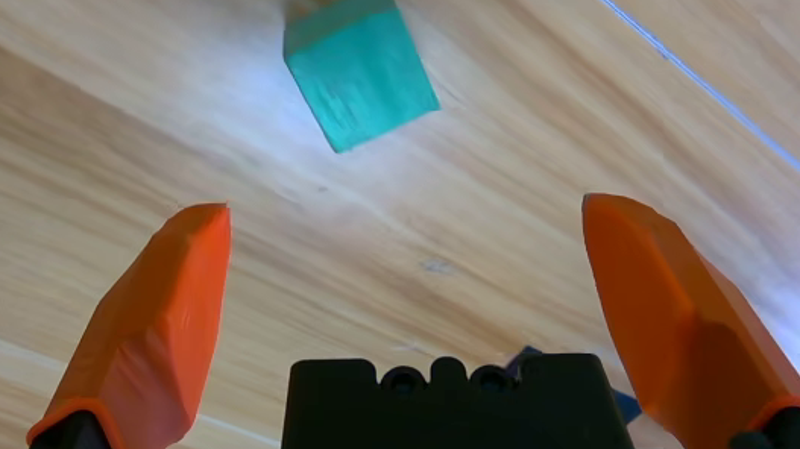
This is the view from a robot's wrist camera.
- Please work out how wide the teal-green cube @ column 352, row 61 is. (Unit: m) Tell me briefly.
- 0.040 m or so.
